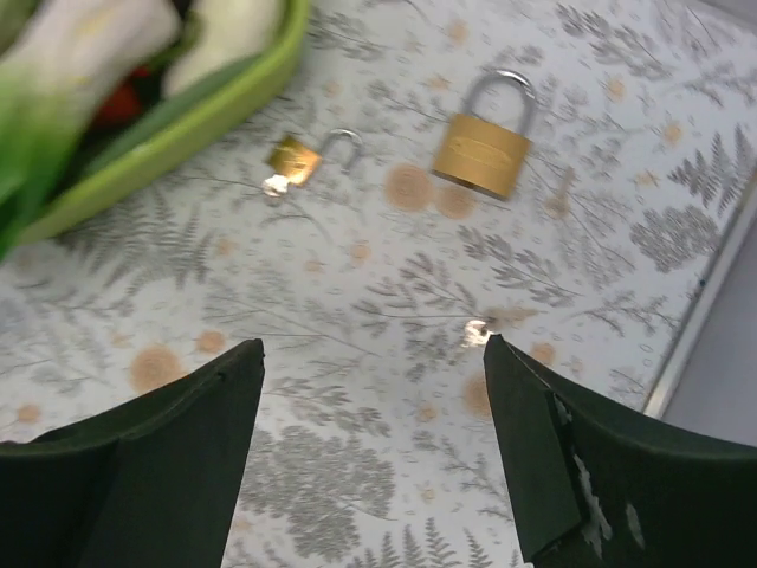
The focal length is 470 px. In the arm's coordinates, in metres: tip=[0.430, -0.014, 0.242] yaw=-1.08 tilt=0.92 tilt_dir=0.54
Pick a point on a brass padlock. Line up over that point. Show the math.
Brass padlock: at (481, 154)
Spot straight below the gripper: (395, 326)
Error right in the picture ≈ 0.069 m
Error up in the picture ≈ 0.136 m
Picture right, in the arm's axes = (cos(yaw), sin(yaw)) = (cos(-1.08), sin(-1.08)) = (0.471, -0.882)
Picture up, in the arm's axes = (-sin(yaw), cos(yaw)) = (0.882, 0.471)
Move = error right * picture right + error up * picture up = 0.069 * (0.471, -0.882) + 0.136 * (0.882, 0.471) = (0.152, 0.003) m
Goal = tip + move = (0.430, -0.014) + (0.152, 0.003) = (0.582, -0.011) m
Distance to move = sqrt(0.152^2 + 0.003^2) = 0.152 m
Lined up to begin with (within 0.02 m)? 0.152 >= 0.02, so no
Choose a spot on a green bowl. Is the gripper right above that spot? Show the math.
Green bowl: at (225, 109)
Spot straight below the gripper: (395, 326)
Error right in the picture ≈ -0.118 m
Error up in the picture ≈ 0.154 m
Picture right, in the arm's axes = (cos(yaw), sin(yaw)) = (cos(-1.08), sin(-1.08)) = (0.471, -0.882)
Picture up, in the arm's axes = (-sin(yaw), cos(yaw)) = (0.882, 0.471)
Move = error right * picture right + error up * picture up = -0.118 * (0.471, -0.882) + 0.154 * (0.882, 0.471) = (0.080, 0.177) m
Goal = tip + move = (0.430, -0.014) + (0.080, 0.177) = (0.510, 0.163) m
Distance to move = sqrt(0.080^2 + 0.177^2) = 0.194 m
Lined up (within 0.02 m)? 0.194 >= 0.02, so no
